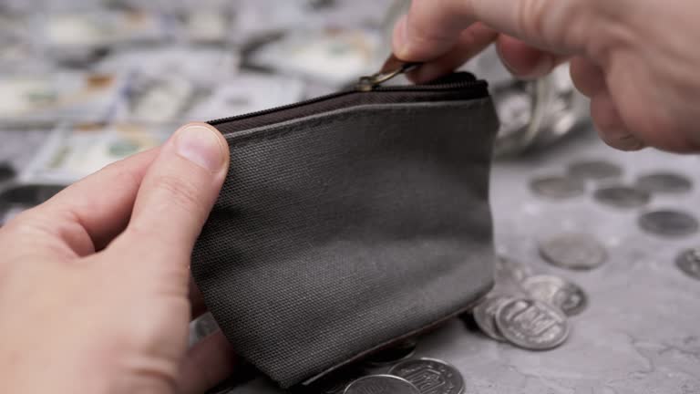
What does the small change purse seen at (x=350, y=223) measure across? Answer in centimetres. 11.4
Find the distance between the small change purse seen at (x=350, y=223) and the camera. Answer in centimetres. 32.5
What would the silver coin seen at (x=532, y=324) measure tip to tip? Answer in centimetres. 2.6
How much distance separates the camera from the silver coin seen at (x=532, y=324)? Answer in centimetres. 35.1
